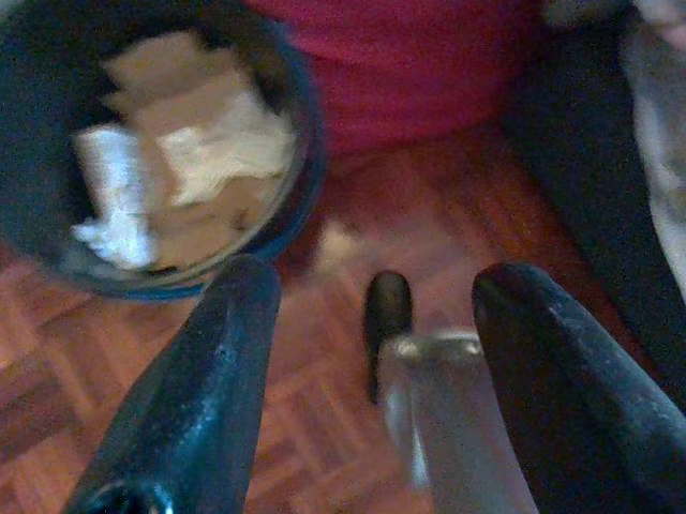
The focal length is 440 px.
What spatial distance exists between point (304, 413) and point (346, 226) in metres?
0.272

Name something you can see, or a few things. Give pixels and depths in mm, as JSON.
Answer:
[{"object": "dark bin", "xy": [306, 161], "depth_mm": 395}, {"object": "wooden floor", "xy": [323, 429], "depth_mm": 599}]

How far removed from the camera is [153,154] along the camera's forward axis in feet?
1.439

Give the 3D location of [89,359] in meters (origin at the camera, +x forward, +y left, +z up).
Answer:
(0.610, 0.362, -0.145)

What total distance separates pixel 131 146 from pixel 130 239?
99 mm

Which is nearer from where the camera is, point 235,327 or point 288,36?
point 235,327

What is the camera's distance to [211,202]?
17.23 inches

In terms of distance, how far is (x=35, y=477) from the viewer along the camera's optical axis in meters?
0.595

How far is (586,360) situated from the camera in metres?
0.064

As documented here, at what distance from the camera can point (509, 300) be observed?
8.5 centimetres

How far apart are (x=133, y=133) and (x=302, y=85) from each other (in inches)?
7.78

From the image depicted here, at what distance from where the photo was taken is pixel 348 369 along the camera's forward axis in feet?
1.994

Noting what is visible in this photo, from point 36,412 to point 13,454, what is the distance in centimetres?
6.2

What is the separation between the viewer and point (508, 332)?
0.279 feet

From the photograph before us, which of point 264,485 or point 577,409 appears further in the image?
point 264,485

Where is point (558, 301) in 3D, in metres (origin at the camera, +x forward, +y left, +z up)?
(0.076, -0.038, -0.008)

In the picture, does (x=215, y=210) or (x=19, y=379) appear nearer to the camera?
(x=215, y=210)

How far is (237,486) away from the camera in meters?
0.068
